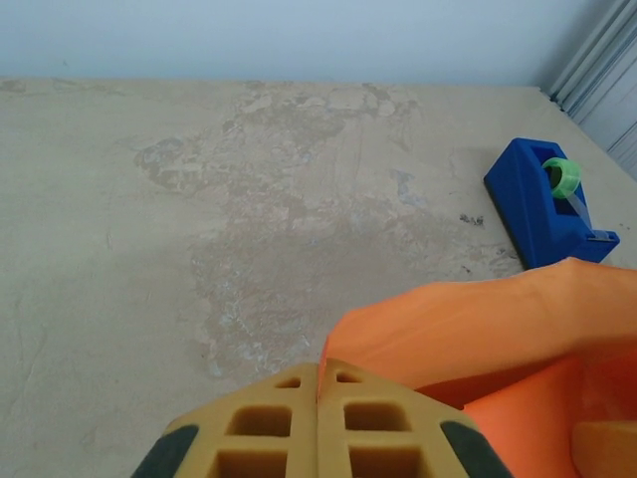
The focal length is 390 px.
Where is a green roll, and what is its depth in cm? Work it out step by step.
Location: (560, 176)
Edge pixels: (558, 159), (571, 196)
Apparent size = √((571 − 558)² + (196 − 159)²) = 39 px
Actual size ≈ 4.1 cm
Distance = focal length × actual size / apparent size = 390 × 4.1 / 39 = 41.0 cm
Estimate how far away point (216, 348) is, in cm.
28.5
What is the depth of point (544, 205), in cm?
38.3
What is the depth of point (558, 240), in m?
0.367
